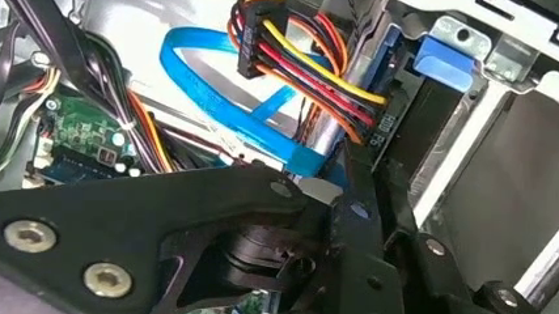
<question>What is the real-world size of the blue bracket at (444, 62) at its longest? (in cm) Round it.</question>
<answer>2</answer>
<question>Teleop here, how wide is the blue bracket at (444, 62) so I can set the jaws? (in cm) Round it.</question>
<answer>1</answer>
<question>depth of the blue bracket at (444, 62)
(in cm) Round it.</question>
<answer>15</answer>
